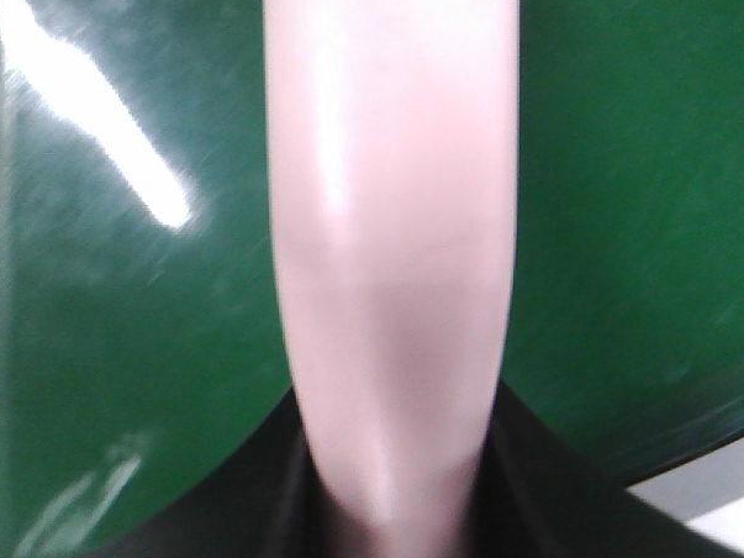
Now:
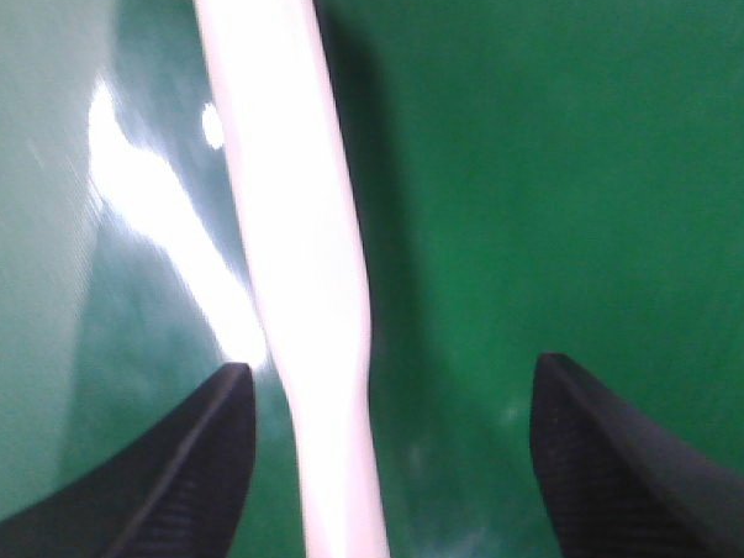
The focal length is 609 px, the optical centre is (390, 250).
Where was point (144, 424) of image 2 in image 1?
[94, 313]
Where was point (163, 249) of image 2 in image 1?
[93, 137]
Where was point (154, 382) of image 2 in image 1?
[99, 273]
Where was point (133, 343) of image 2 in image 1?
[72, 235]
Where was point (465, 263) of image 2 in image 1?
hidden
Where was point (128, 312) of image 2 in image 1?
[63, 204]
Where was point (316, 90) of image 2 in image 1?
out of view
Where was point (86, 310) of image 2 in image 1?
[16, 202]
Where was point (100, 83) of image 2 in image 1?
out of view
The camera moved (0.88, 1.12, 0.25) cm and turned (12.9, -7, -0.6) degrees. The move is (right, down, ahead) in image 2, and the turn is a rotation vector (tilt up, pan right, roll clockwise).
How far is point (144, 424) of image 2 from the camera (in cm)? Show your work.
Same point in image 1: (94, 313)
Lens distortion: small
With the camera's turn undone = (94, 313) rotated by (-12.9, 7, 0.6) degrees = (168, 448)
Parallax in x = 168 − 144 = 24 px
Pixels from centre = 168 − 390 = -222 px
Depth = (focal length × move right − pixels from centre × move ahead) / parallax = (609 × 0.88 − (-222) × 0.25) / 24 = (535.92 − (-55.5)) / 24 = 591.42 / 24 = 24.6 cm
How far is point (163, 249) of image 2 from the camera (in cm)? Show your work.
Same point in image 1: (93, 137)
Lens distortion: small
With the camera's turn undone = (93, 137) rotated by (-12.9, 7, 0.6) degrees = (185, 275)
Parallax in y = 275 − 249 = 26 px
Pixels from centre = 275 − 250 = 25 px
Depth = (focal length × move down − pixels from centre × move ahead) / parallax = (609 × 1.12 − 25 × 0.25) / 26 = (682.08 − 6.25) / 26 = 675.83 / 26 = 26.0 cm
